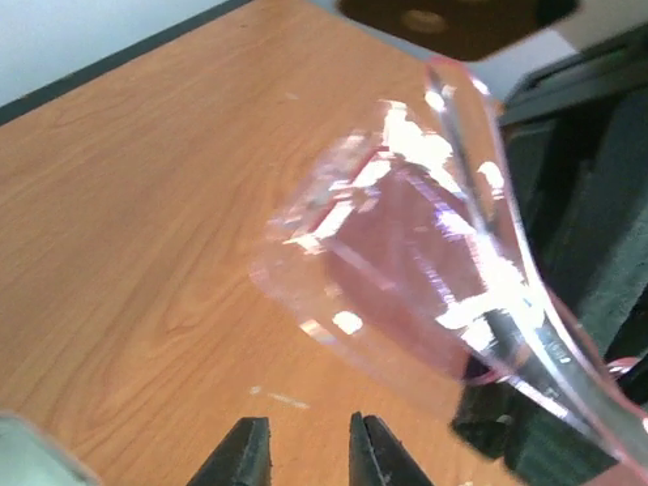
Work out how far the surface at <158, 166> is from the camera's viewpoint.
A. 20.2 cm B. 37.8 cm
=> B
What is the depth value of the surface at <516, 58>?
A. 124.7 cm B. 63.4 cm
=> B
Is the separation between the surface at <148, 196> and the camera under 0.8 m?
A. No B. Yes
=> B
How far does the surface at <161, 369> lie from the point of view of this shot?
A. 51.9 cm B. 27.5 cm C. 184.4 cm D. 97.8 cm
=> B
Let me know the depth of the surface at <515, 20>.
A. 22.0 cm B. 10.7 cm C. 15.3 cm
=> B
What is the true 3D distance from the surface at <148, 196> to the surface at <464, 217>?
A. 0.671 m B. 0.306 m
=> B
